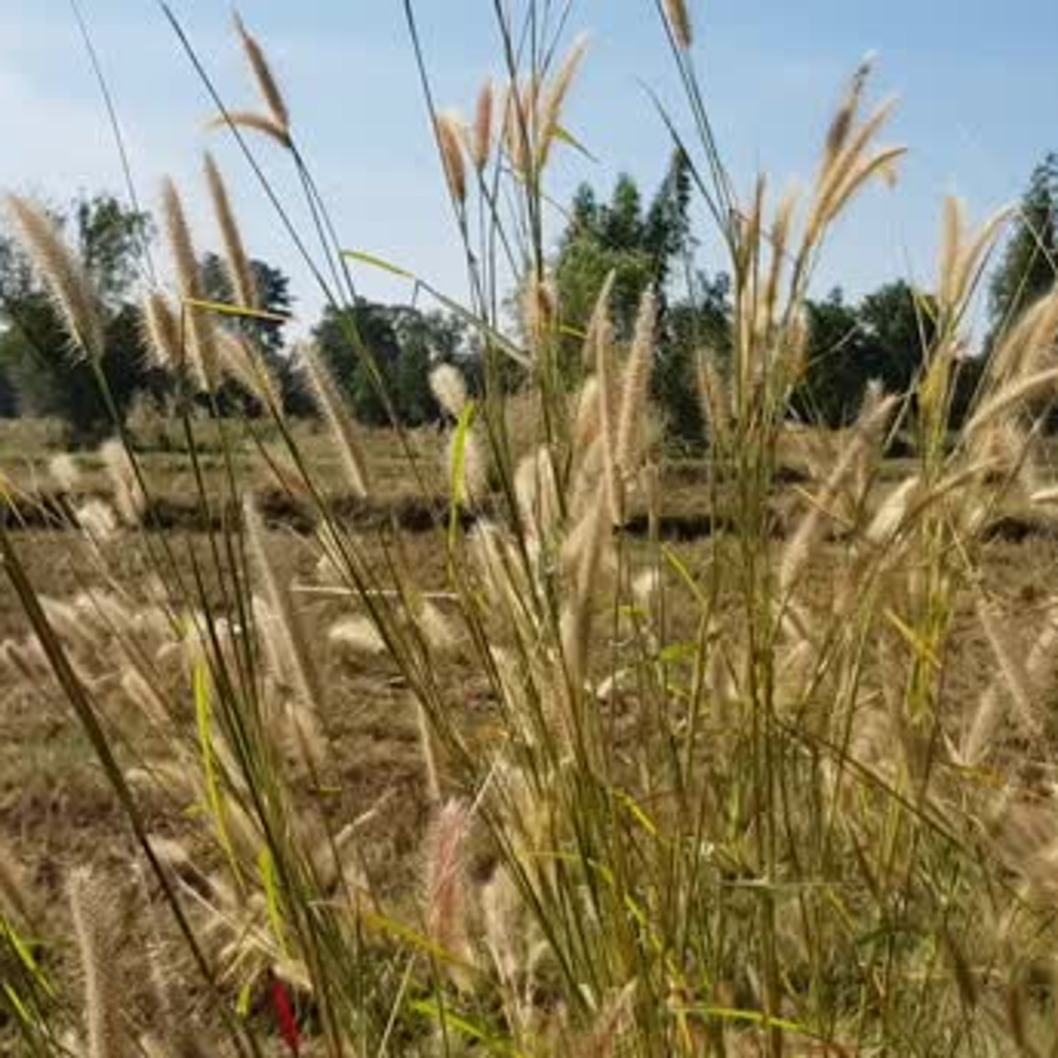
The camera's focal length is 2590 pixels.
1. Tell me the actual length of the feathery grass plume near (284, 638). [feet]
0.5
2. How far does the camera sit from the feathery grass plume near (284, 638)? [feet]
4.5
